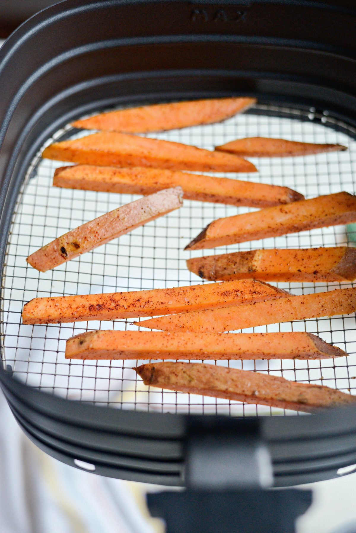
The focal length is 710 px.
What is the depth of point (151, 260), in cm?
42.8
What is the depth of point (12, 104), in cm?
38.0
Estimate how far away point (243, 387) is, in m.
0.336
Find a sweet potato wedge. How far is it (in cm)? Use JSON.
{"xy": [198, 345], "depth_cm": 34.4}
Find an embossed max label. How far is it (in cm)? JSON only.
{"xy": [219, 14], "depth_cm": 39.5}
